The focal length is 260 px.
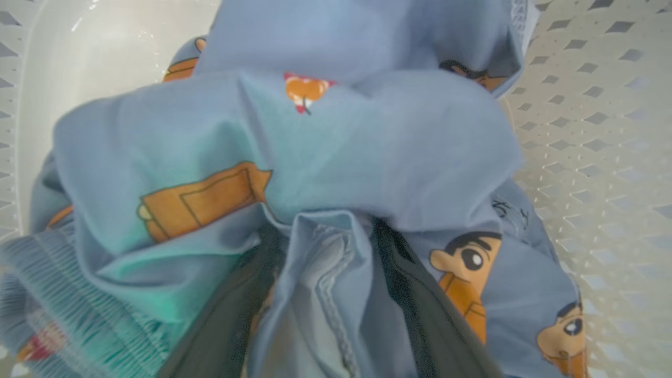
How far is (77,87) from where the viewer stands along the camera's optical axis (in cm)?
11.7

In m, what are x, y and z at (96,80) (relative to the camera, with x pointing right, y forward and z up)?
(-0.118, 0.123, 0.052)

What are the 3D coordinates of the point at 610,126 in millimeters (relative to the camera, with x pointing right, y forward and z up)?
(111, 100, 24)

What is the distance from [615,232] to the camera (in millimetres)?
103

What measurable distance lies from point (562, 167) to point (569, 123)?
2.1 cm

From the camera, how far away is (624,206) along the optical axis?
0.327 feet

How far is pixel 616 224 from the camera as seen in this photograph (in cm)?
10.3

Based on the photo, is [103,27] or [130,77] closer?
[103,27]

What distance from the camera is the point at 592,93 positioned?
0.100 m

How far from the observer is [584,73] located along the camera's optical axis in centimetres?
9.8

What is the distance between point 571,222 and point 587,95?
0.057m

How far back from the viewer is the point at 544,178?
0.127 meters

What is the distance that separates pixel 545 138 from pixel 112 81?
21.9 centimetres

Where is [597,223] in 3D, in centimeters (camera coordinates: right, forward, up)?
(11.4, 10.9, -1.7)

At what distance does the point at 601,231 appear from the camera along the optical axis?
0.108 metres

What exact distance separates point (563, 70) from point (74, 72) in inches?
8.48

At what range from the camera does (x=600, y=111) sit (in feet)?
0.331

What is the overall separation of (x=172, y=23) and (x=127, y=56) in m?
0.029
